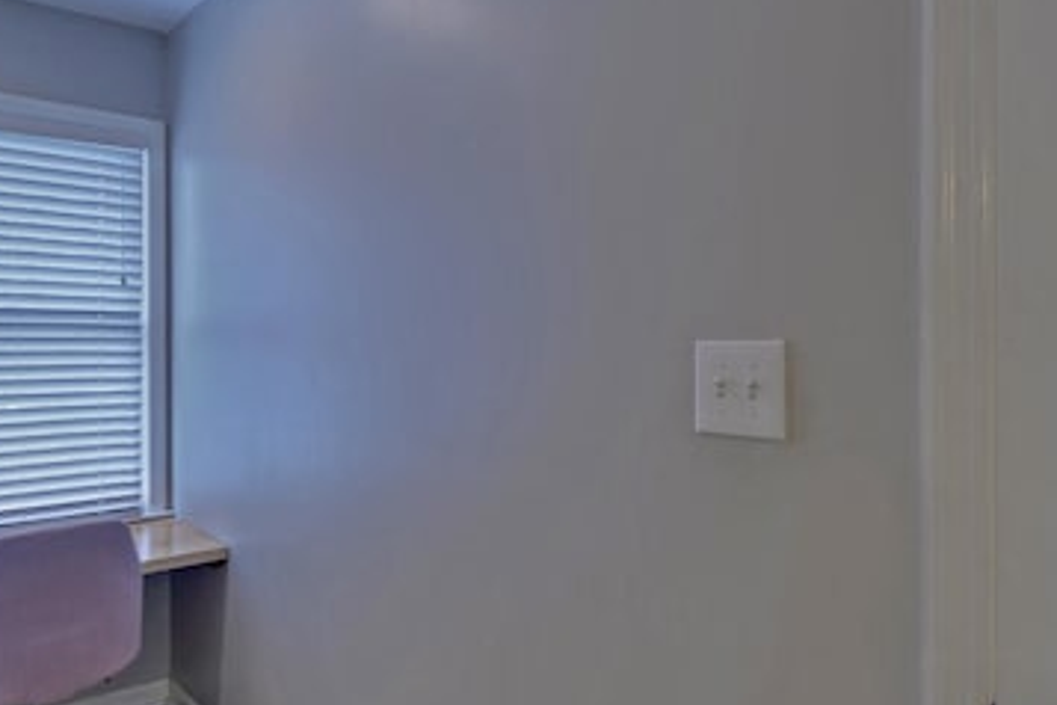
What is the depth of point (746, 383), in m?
0.99
